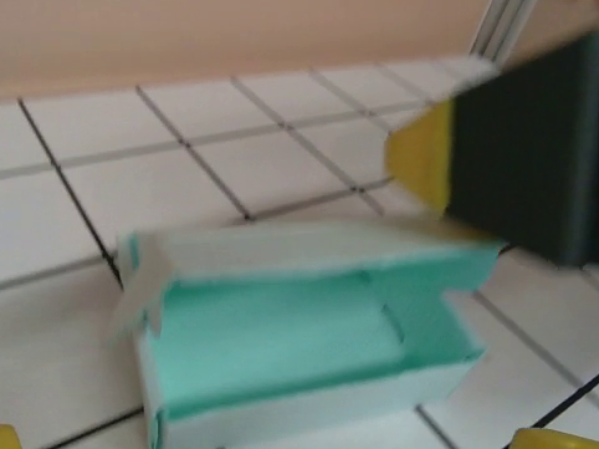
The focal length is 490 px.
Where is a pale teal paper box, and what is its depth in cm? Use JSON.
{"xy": [272, 328], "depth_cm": 26.9}
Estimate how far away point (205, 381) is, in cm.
23.9
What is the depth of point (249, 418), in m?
0.204
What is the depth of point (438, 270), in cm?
25.1
